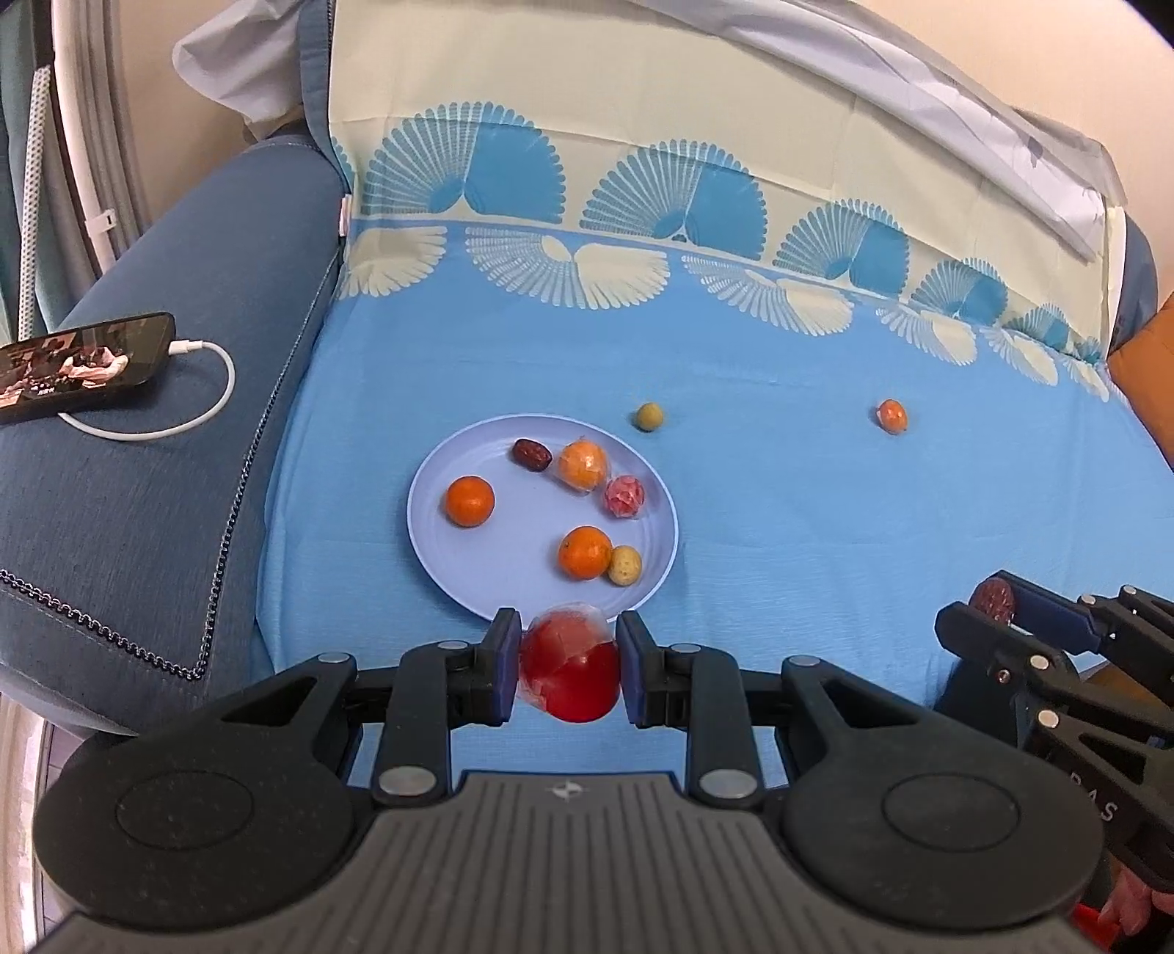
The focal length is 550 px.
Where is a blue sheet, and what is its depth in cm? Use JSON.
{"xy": [829, 534], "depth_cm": 44.4}
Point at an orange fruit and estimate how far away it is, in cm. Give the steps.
Pixel: (585, 551)
Edges: (558, 552), (611, 552)
Size in the image = 611 − 558 = 53 px
Physical size ≈ 3.6 cm
Distance from the camera = focal length × physical size / size in the image = 550 × 3.6 / 53 = 37.4 cm
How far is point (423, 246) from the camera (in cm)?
63.0
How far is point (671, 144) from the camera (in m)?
0.60
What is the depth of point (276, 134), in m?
0.54
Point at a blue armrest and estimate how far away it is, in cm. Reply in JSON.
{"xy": [128, 548], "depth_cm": 21.0}
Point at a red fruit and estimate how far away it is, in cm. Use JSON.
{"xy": [569, 660], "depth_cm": 13.3}
